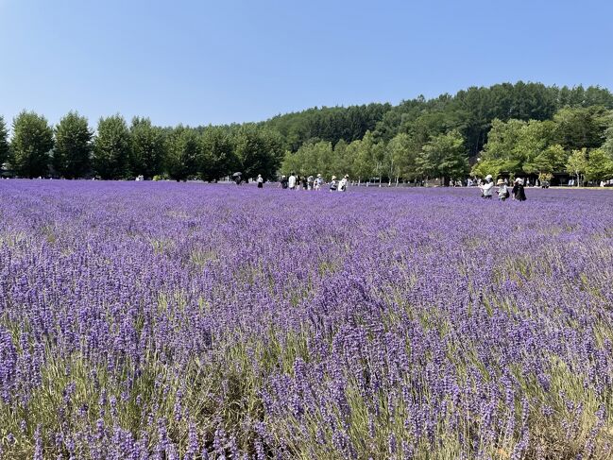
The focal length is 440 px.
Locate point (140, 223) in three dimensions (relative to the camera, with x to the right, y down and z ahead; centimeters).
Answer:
(-222, -9, 593)

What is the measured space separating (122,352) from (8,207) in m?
7.23

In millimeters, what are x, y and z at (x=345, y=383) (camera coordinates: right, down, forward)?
(135, 533, 1543)

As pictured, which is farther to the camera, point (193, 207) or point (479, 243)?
point (193, 207)

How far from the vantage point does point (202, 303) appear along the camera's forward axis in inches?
100

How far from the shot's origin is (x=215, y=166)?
150 feet

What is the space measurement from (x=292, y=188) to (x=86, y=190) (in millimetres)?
10673

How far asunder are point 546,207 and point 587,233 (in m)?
5.03

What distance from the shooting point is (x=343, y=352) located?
6.17 ft

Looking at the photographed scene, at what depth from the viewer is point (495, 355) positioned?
1789 millimetres

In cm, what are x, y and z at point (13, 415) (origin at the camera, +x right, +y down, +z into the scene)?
(-96, 61, 145)

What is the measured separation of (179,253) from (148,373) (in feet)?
7.55

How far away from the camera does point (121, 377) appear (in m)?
1.67

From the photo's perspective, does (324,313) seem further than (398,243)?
No

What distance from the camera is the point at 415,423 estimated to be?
1289 millimetres

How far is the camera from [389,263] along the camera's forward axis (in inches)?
138

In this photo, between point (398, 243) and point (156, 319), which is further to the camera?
point (398, 243)

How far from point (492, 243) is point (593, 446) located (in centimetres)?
333

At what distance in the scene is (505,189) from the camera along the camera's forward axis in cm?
1481

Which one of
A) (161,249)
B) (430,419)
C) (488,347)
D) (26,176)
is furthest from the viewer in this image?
(26,176)

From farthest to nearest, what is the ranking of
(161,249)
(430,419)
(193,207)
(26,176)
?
(26,176) > (193,207) > (161,249) > (430,419)

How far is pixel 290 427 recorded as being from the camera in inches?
59.7

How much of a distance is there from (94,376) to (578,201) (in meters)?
16.5
